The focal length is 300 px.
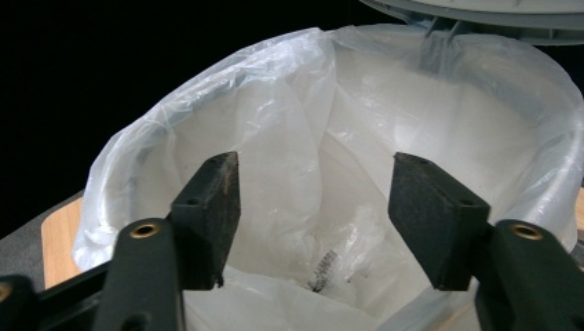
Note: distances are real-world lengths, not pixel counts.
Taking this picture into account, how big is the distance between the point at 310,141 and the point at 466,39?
4.99 inches

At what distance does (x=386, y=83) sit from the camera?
0.699 feet

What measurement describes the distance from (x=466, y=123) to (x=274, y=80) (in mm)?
126

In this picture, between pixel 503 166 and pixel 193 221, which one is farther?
pixel 503 166

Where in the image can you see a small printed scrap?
(324,269)

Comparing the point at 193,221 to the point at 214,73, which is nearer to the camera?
the point at 193,221

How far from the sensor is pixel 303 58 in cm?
21.3

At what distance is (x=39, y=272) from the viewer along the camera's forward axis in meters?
1.178

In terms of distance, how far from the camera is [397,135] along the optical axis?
0.738 ft

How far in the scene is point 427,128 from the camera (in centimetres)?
20.4

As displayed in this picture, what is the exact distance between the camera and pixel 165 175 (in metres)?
0.188

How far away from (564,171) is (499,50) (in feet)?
0.267

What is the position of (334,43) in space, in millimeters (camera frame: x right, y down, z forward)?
(31, -90, 220)

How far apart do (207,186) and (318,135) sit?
17.6cm

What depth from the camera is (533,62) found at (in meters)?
0.140

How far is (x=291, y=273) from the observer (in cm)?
28.3

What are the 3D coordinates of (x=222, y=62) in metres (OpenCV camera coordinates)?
(-0.048, -0.071, 0.209)
